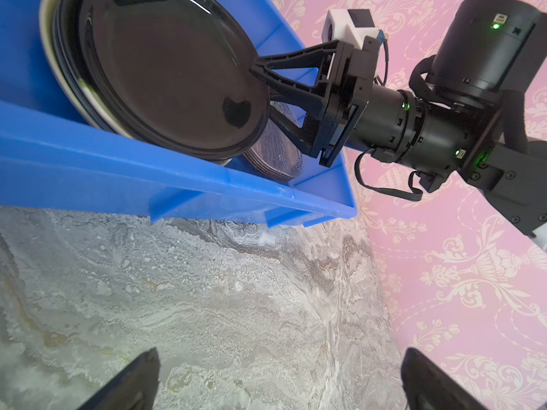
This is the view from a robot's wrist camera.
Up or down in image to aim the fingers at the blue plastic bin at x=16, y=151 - up
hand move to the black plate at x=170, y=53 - left: 3.5 inches, up: 4.3 inches, forward: 6.8 inches
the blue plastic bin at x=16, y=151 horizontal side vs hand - left
